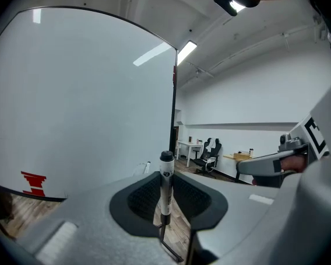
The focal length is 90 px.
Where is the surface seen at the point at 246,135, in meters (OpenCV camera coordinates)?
(2.040, 0.098, 1.740)

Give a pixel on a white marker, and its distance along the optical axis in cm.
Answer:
(166,182), 10.3 cm

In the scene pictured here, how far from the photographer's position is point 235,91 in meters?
1.923

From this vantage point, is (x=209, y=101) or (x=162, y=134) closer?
(x=162, y=134)

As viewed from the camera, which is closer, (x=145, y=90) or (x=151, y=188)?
(x=151, y=188)

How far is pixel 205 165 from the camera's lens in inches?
78.64

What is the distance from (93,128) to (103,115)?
6.2 cm

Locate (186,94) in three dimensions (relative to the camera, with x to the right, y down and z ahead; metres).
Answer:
(0.989, -1.825, 3.922)

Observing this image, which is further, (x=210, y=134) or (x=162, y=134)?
(x=210, y=134)

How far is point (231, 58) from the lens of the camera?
1.579 m

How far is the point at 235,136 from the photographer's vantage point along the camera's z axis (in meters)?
2.022

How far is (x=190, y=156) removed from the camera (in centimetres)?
328.7

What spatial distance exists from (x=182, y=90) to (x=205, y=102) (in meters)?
1.437

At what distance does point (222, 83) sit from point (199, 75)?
0.837 m

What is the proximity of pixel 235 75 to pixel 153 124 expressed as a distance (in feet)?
9.820

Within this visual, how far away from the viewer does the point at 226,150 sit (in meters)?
2.252

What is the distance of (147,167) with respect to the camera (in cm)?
39.4

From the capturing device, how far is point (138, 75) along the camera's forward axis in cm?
34.8
